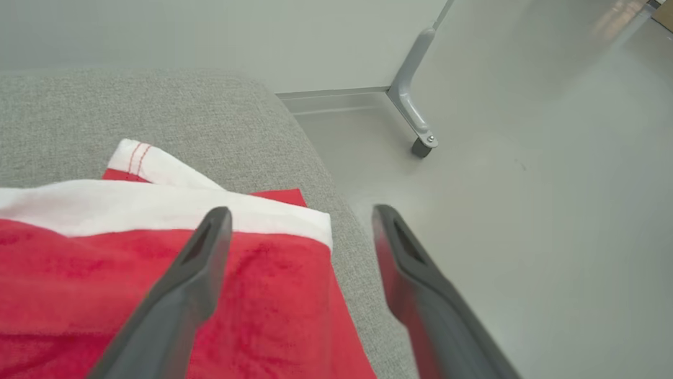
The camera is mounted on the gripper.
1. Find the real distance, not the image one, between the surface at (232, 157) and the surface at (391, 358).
Estimated: 0.174 m.
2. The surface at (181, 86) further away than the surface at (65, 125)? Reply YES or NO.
YES
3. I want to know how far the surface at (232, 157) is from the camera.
Looks like 0.263 m.
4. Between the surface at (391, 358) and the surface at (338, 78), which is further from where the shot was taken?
I'd go with the surface at (338, 78).
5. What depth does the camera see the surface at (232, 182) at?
Roughly 0.246 m.
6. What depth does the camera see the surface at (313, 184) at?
About 0.278 m.
